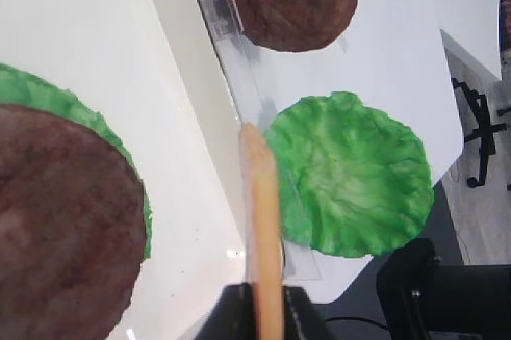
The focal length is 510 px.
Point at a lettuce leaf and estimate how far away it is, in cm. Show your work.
Location: (357, 197)
Opposite edges: (337, 93), (365, 254)
Size in pixels = √((365 − 337)² + (254 − 93)²) = 163 px
Actual size ≈ 11.3 cm
Distance = focal length × actual size / size in pixels = 510 × 11.3 / 163 = 35.4 cm
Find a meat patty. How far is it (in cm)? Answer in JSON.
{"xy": [35, 232], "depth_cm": 18.1}
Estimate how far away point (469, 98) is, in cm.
308.3
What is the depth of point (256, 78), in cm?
35.5
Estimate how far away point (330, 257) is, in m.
0.404
